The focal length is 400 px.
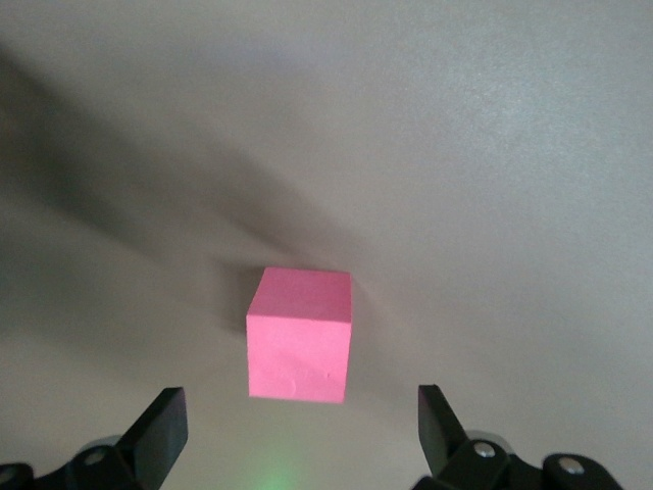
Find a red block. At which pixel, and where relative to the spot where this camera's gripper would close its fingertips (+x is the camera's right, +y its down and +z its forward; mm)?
[300, 346], offset (-5, -4, 59)

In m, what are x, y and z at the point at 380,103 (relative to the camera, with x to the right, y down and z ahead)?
(0.029, -0.082, 0.225)

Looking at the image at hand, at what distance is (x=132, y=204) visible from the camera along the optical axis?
25.4cm

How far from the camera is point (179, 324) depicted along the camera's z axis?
290 millimetres

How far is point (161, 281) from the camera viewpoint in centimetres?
27.6

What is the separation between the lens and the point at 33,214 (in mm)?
258

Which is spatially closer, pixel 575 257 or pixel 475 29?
pixel 475 29

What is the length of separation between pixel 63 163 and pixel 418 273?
0.238 m

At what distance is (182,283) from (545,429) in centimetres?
31.0

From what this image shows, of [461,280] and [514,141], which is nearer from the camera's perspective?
[514,141]

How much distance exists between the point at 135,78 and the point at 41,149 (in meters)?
0.078

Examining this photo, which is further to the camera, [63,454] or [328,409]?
[63,454]

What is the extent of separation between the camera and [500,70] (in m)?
0.216

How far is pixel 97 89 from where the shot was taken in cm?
22.5

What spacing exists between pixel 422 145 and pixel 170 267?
0.606 feet

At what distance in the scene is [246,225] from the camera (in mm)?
257

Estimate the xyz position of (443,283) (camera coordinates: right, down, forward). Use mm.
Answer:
(78, 25, 269)

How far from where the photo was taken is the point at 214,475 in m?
0.357
